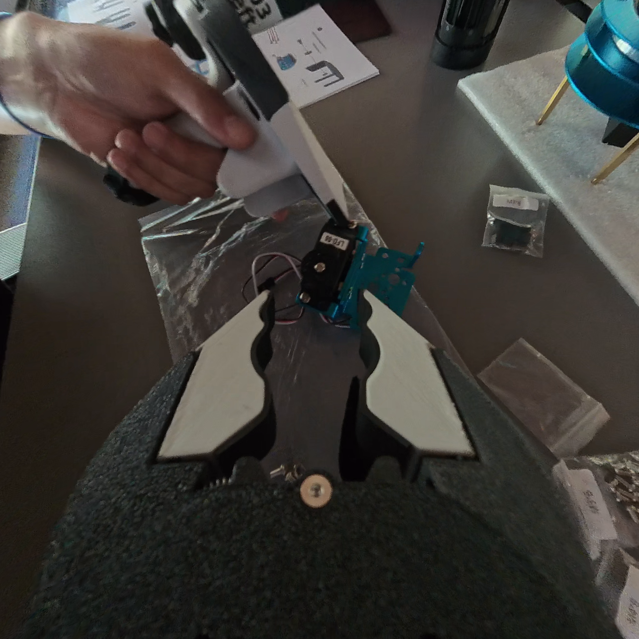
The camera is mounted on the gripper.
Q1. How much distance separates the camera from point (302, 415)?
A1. 168 mm

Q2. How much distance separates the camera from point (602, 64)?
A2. 159 mm

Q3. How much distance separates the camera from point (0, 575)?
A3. 154 mm

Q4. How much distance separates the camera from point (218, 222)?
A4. 229 mm

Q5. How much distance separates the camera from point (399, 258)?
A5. 167 mm

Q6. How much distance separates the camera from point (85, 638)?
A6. 36 mm

